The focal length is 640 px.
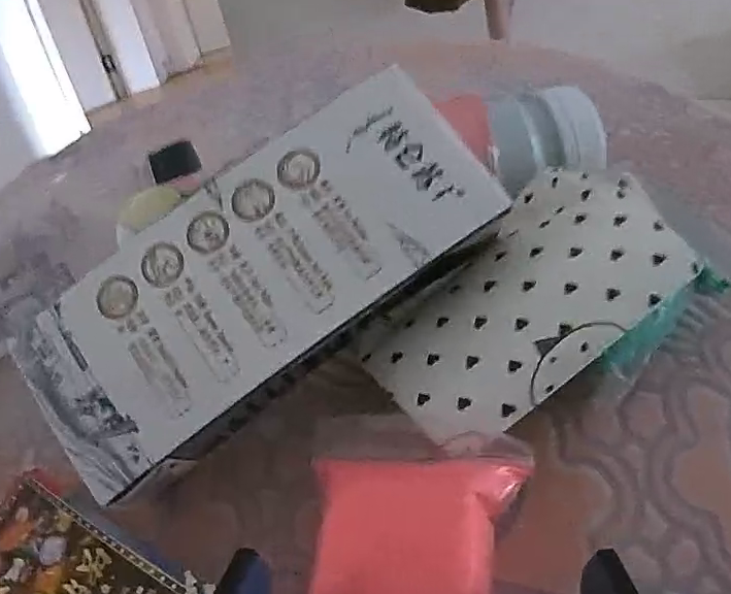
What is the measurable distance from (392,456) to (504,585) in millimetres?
40

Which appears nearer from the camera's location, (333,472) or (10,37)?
(333,472)

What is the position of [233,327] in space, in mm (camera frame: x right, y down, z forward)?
(-31, 7, 149)

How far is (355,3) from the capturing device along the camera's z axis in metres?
1.57

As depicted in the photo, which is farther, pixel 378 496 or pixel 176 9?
pixel 176 9

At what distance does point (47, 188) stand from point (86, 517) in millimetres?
290

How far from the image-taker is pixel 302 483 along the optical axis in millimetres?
166

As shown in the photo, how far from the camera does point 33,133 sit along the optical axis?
185.3 centimetres

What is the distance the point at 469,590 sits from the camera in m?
0.11

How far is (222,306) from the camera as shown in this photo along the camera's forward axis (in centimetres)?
15.1

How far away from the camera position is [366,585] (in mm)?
116

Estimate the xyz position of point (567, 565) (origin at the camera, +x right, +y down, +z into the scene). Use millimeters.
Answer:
(46, 61, 131)

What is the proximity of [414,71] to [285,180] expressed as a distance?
0.22 m

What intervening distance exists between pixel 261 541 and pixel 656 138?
0.23 m

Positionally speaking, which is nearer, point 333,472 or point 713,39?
point 333,472

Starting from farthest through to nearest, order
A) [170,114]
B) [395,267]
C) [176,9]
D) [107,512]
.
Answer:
[176,9] > [170,114] > [107,512] > [395,267]

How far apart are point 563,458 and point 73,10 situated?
129.50 inches

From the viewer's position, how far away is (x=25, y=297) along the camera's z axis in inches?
9.16

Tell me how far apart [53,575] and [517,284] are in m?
0.14

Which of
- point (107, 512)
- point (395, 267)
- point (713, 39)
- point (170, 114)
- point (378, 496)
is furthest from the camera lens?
point (713, 39)

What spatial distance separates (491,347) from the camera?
152 mm

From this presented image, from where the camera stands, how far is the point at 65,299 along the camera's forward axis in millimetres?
157

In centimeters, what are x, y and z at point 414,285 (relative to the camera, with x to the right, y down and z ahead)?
(1.3, -0.3, 16.4)
